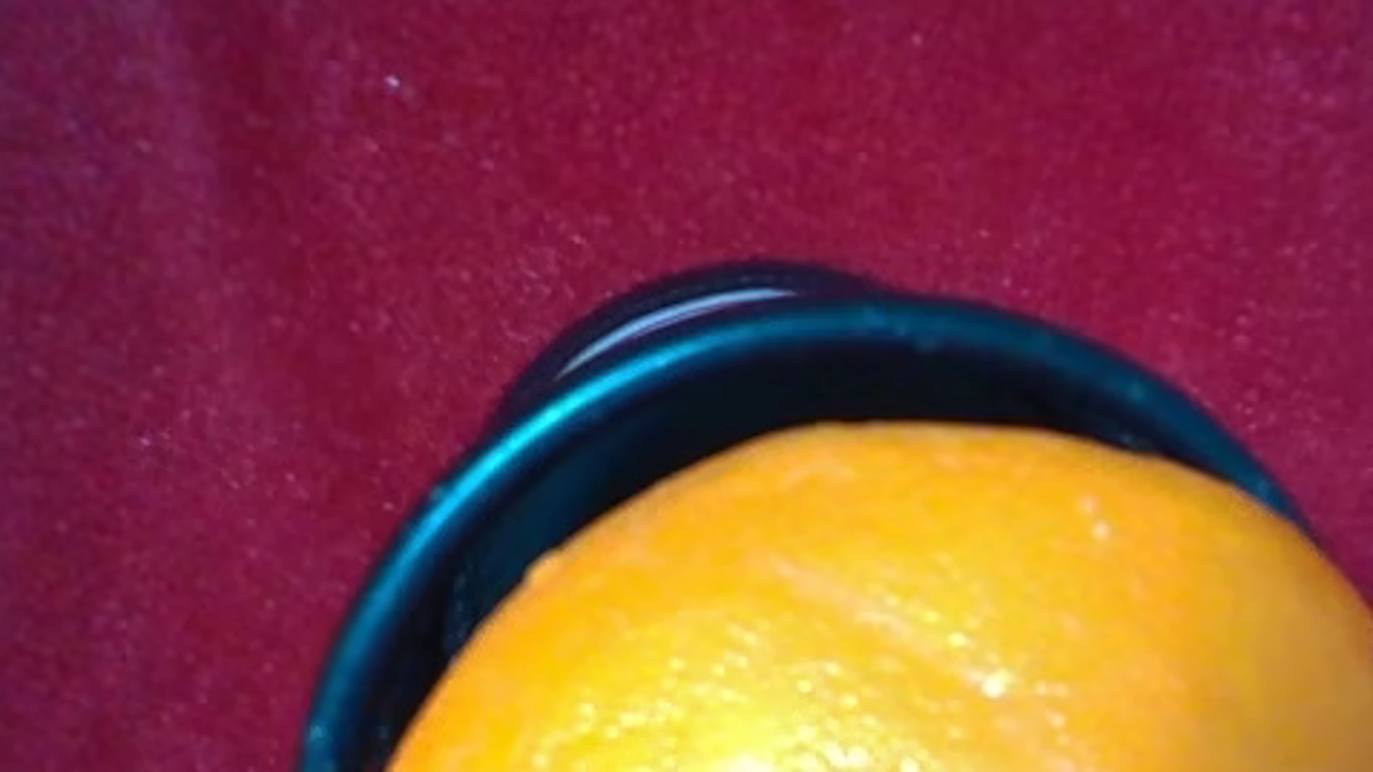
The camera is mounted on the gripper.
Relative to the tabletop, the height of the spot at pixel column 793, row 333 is 98 mm.
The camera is 230 mm above the tabletop.
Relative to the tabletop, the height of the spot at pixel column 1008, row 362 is 96 mm.
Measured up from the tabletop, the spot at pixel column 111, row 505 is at 0 mm.
